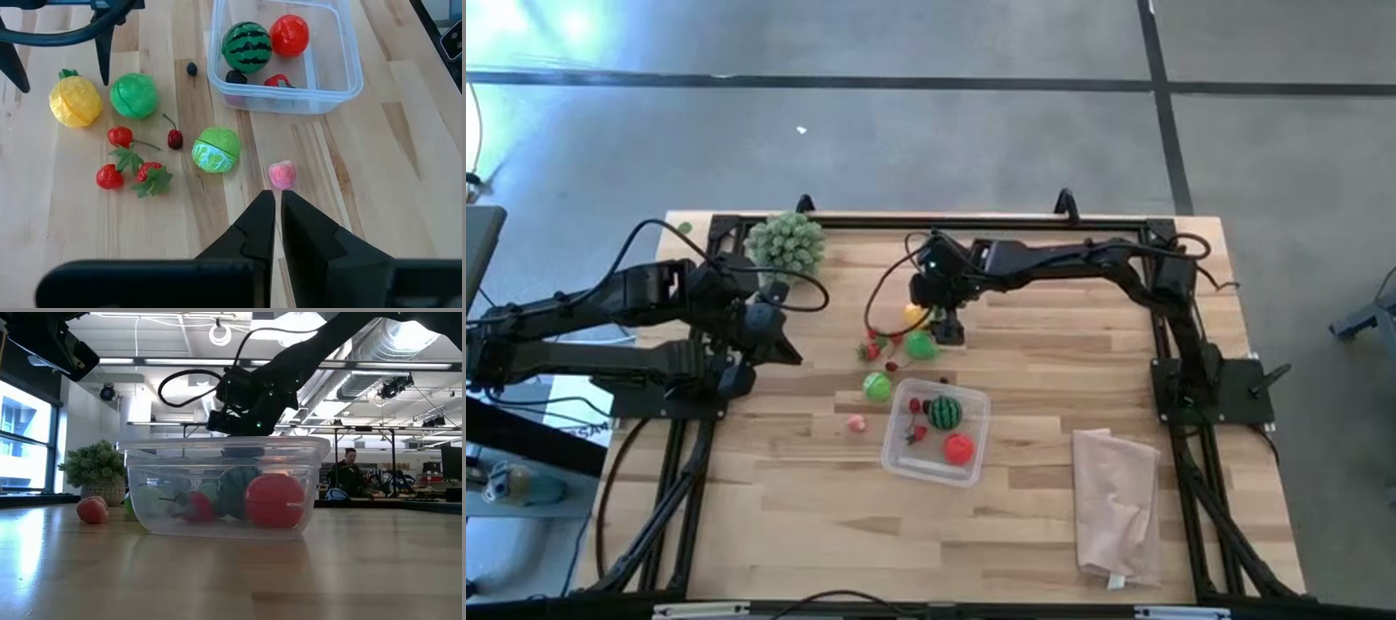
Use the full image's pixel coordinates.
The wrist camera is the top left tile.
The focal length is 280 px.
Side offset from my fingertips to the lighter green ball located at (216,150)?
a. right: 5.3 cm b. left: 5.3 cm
b

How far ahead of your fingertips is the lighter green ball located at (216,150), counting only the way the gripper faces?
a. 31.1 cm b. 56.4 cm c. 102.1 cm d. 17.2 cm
d

